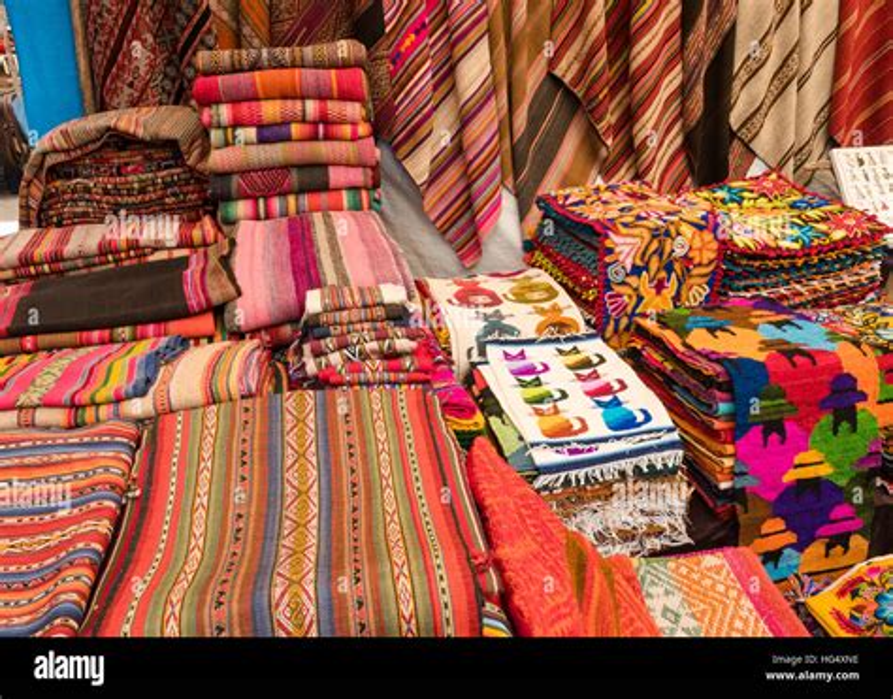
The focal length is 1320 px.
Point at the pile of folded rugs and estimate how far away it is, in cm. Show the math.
Position in the image: (588, 439)
Edge pixels: (503, 340), (675, 545)
Apparent span = sqrt((675 - 503)^2 + (545 - 340)^2) = 268 px
Physical span ≈ 45.9 cm
Depth = focal length * physical span / apparent span = 1320 * 45.9 / 268 = 226.1 cm
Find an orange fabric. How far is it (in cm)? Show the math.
Position in the image: (551, 562)
Edge pixels: (468, 456), (616, 635)
Apparent span = sqrt((616 - 468)^2 + (635 - 456)^2) = 232 px
Physical span ≈ 34.1 cm
Depth = focal length * physical span / apparent span = 1320 * 34.1 / 232 = 194.0 cm
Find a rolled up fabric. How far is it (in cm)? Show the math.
Position in the image: (283, 85)
Edge pixels: (193, 89), (368, 83)
Apparent span = sqrt((368 - 193)^2 + (89 - 83)^2) = 175 px
Physical span ≈ 37.0 cm
Depth = focal length * physical span / apparent span = 1320 * 37.0 / 175 = 279.1 cm
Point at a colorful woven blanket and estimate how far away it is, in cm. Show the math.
Position in the image: (300, 524)
Edge pixels: (119, 539), (473, 509)
Apparent span = sqrt((473 - 119)^2 + (539 - 509)^2) = 355 px
Physical span ≈ 52.5 cm
Depth = focal length * physical span / apparent span = 1320 * 52.5 / 355 = 195.2 cm
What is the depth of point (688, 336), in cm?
242.2
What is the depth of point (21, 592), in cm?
180.7
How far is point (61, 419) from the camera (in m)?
2.218
